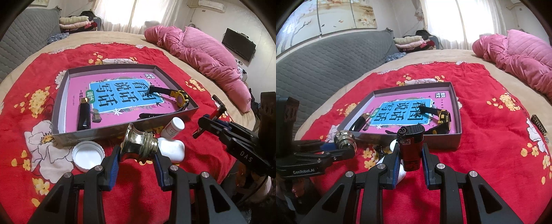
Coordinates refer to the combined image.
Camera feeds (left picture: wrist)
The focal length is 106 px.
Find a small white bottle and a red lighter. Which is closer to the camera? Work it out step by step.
Small white bottle: at (173, 127), depth ≈ 17.3 cm
Red lighter: at (215, 114), depth ≈ 13.2 cm
Compare the depths: 13.2 < 17.3
Answer: red lighter
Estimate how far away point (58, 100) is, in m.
0.165
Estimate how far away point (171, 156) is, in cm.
16.5
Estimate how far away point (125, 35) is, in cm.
96.7
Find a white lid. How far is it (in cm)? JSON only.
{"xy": [88, 155], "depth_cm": 14.6}
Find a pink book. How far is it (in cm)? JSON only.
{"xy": [110, 91], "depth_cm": 24.2}
